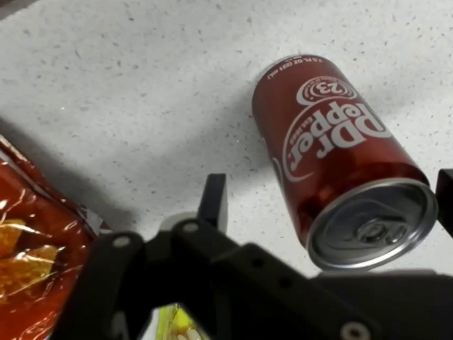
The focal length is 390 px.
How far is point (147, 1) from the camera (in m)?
0.182
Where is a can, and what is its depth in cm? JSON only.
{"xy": [357, 192], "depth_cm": 14.0}
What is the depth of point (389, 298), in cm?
8.8
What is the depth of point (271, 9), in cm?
19.6
